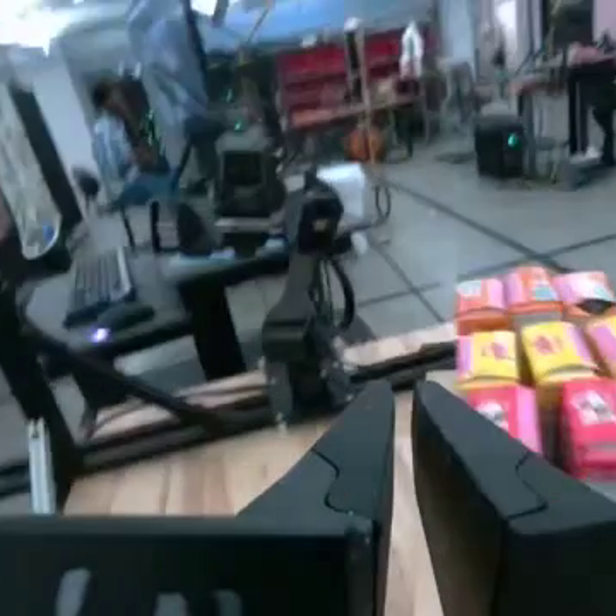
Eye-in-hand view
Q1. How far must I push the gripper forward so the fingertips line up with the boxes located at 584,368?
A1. 20.8 cm

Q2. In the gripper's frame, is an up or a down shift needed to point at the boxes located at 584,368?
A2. down

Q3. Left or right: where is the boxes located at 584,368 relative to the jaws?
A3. right

